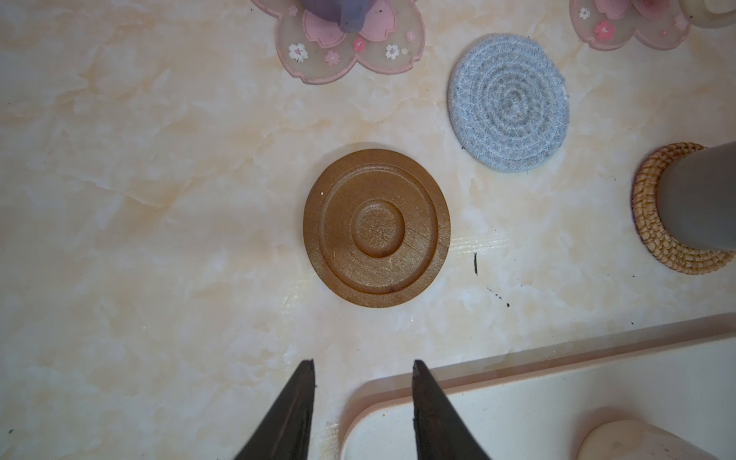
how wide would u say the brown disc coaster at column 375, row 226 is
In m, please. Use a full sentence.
A grasp on the brown disc coaster at column 375, row 226 requires a jaw opening of about 0.108 m.
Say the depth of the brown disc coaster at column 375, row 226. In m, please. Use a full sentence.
The estimated depth of the brown disc coaster at column 375, row 226 from the camera is 0.193 m.
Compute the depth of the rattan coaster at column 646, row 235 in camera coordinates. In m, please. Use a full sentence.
The distance between the lens and the rattan coaster at column 646, row 235 is 0.218 m.
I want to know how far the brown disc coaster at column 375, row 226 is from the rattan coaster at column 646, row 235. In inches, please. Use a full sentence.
The straight-line distance between the brown disc coaster at column 375, row 226 and the rattan coaster at column 646, row 235 is 9.2 in.
